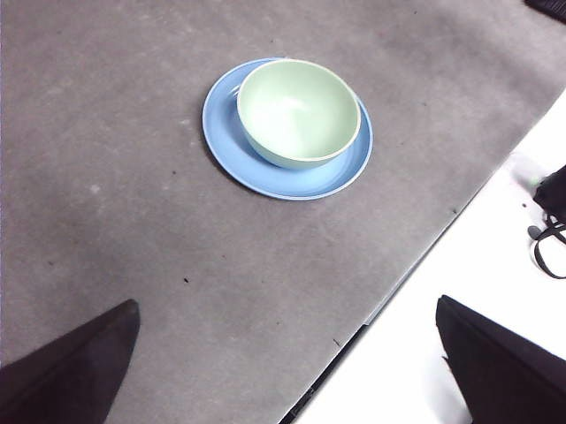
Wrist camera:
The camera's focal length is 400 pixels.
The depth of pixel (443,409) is 38.4 cm.
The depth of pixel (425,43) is 60.5 cm.
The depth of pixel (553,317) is 44.8 cm.
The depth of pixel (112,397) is 10.8 cm.
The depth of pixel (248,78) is 43.7 cm.
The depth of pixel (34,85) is 45.3 cm.
